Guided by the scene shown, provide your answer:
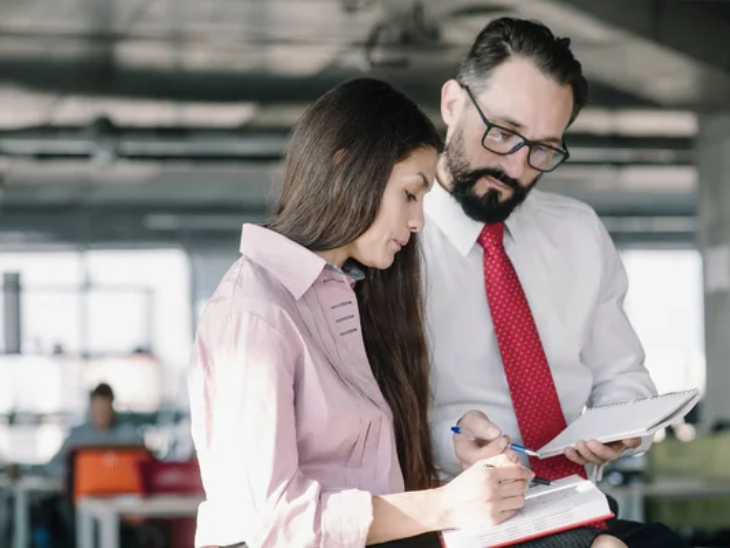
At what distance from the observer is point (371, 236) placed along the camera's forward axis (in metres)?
2.02

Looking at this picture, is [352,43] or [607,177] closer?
[352,43]

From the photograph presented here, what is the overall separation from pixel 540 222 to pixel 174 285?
375 inches

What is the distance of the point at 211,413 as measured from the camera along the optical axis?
75.5 inches

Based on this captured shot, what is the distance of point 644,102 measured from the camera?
35.0 feet

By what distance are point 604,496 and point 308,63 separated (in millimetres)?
8344

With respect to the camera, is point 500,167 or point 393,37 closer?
point 500,167

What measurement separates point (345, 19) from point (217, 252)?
3793 millimetres

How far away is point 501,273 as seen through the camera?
8.71 ft

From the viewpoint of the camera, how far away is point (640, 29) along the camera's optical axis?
31.4 feet

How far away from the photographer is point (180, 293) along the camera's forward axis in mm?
12005

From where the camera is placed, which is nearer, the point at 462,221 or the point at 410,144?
the point at 410,144

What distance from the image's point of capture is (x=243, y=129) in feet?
36.5

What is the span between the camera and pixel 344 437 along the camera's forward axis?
194cm

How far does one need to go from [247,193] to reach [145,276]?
144 centimetres

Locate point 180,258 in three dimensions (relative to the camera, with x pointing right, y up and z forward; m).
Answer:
(-1.71, 0.15, 12.48)

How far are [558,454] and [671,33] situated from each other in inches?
308

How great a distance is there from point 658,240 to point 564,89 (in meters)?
9.66

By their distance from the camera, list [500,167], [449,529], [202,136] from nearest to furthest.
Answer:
1. [449,529]
2. [500,167]
3. [202,136]

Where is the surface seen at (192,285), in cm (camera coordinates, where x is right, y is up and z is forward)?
(-156, -11, 1221)

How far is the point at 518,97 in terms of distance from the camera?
258 centimetres

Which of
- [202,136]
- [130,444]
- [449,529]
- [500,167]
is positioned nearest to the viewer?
[449,529]

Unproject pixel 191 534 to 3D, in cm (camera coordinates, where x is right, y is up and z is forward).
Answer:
(-94, -141, 729)
